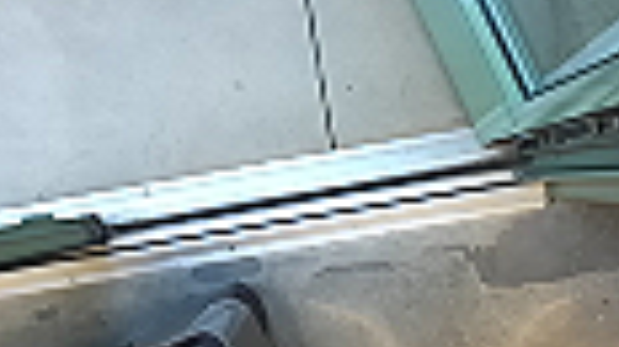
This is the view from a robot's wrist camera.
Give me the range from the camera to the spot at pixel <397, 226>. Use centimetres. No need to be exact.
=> 106 cm
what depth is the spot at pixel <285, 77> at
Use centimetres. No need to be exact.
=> 107 cm
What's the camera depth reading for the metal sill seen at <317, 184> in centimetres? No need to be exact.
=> 105 cm
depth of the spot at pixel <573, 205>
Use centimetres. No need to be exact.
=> 101 cm
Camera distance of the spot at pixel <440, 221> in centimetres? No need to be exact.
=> 105 cm
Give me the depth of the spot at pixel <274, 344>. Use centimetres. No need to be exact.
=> 109 cm
